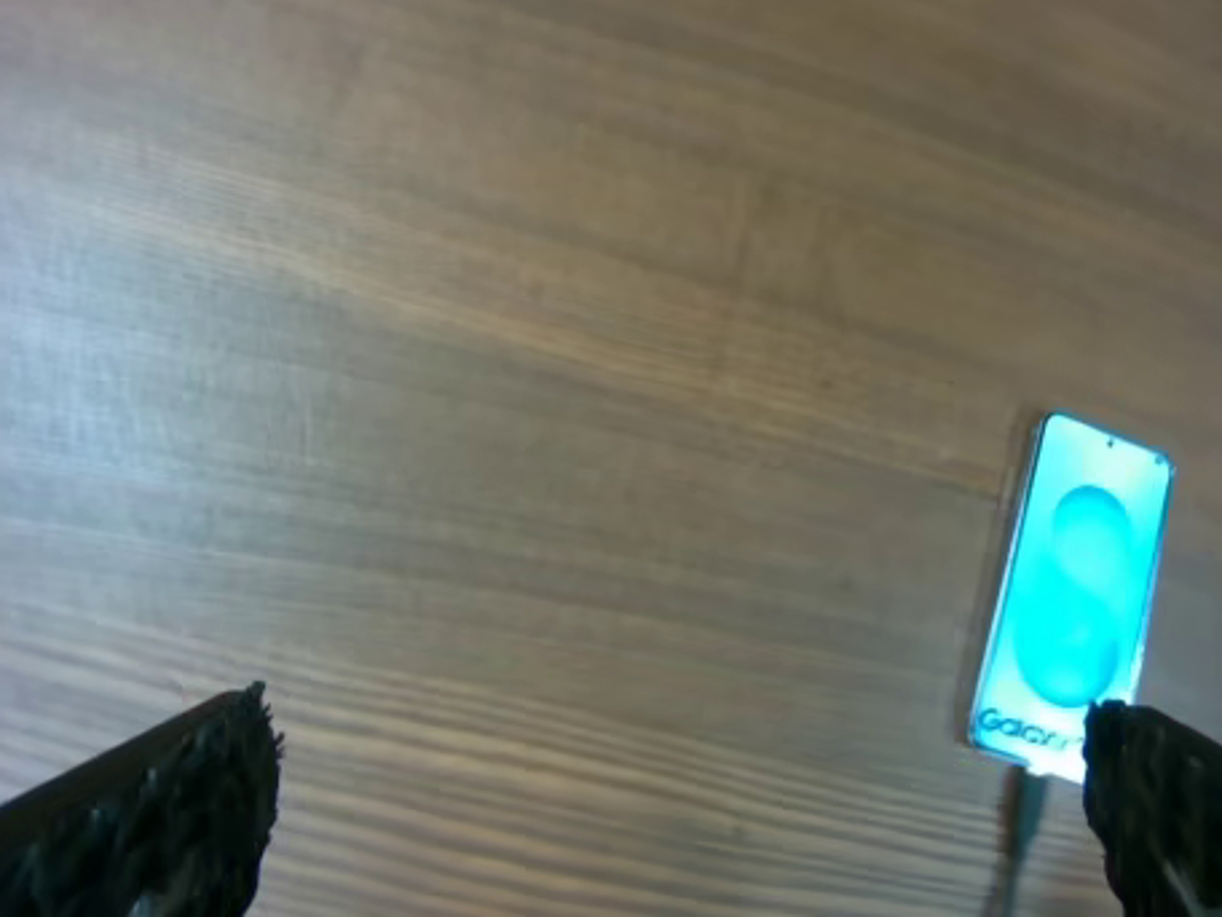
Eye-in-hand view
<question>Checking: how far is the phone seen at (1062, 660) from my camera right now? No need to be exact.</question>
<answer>36 centimetres</answer>
